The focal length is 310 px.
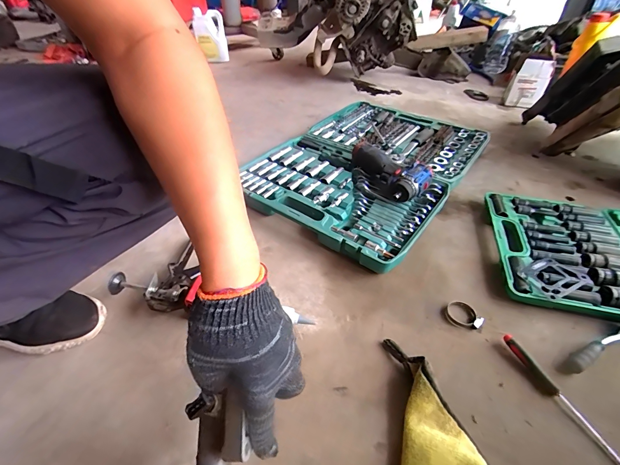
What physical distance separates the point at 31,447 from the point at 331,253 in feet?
1.653

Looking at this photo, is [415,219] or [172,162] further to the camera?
[415,219]

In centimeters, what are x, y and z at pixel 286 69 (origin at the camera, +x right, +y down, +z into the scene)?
(-12.7, -87.3, 166.5)

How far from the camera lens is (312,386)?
0.430m

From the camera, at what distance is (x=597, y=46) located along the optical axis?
2.469 feet

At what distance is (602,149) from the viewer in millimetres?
939

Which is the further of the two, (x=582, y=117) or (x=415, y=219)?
(x=582, y=117)

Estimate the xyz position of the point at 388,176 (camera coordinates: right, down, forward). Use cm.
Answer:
(17.8, -12.8, 70.7)

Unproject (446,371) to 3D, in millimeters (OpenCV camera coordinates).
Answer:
(196, 200, 448)

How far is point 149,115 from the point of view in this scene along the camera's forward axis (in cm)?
25.9

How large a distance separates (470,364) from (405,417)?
5.43 inches

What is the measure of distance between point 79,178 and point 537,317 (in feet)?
2.197

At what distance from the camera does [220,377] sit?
10.55 inches

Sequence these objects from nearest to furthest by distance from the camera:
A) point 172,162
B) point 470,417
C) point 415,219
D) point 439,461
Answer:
point 172,162 → point 439,461 → point 470,417 → point 415,219

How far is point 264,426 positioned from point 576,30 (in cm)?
180.1

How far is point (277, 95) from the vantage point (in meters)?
1.314

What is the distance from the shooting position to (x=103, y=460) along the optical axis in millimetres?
369

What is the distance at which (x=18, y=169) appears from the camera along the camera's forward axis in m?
0.284

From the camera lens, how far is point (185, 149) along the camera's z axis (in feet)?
0.838

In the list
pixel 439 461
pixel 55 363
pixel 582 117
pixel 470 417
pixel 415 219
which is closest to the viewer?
pixel 439 461

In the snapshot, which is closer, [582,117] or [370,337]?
[370,337]

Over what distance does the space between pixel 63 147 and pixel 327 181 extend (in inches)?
21.24

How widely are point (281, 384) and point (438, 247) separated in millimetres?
466
